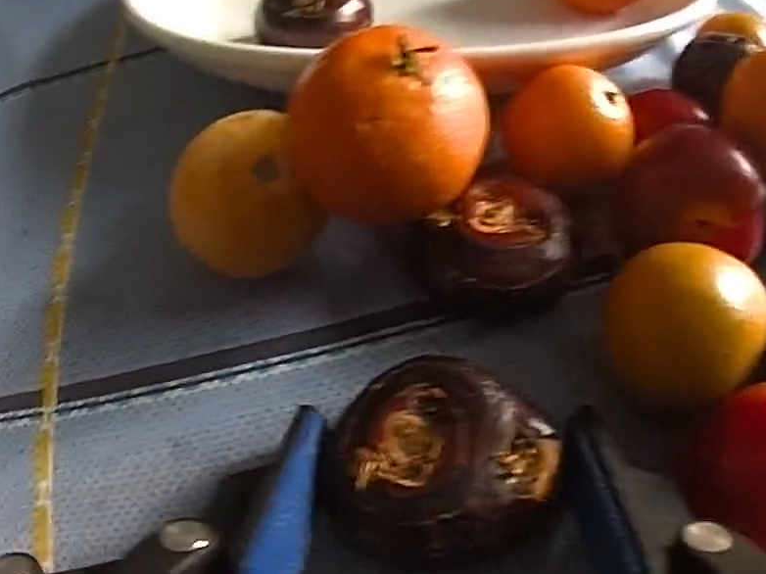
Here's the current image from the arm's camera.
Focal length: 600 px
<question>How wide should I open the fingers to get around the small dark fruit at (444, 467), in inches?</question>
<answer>About 1.6 in.</answer>
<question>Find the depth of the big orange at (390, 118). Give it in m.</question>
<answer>About 0.116 m.</answer>
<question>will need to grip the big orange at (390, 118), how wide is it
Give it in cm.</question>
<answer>About 4.3 cm.</answer>
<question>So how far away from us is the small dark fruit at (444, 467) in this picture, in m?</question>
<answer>About 0.103 m.</answer>
